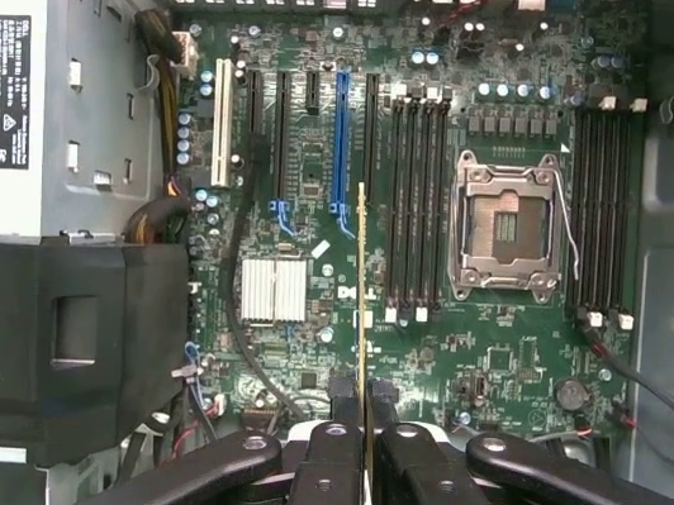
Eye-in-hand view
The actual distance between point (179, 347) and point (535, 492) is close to 26.2 cm.
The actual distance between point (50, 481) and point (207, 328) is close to 14.5 cm.
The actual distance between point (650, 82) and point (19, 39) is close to 37.4 cm.
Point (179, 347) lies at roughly 31.6 cm from the camera.
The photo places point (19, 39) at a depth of 20.3 cm.
